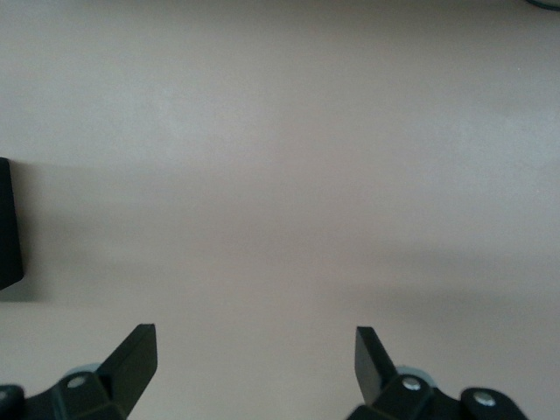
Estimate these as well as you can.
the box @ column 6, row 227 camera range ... 57 cm
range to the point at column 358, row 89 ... 54 cm
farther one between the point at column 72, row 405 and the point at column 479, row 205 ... the point at column 479, row 205
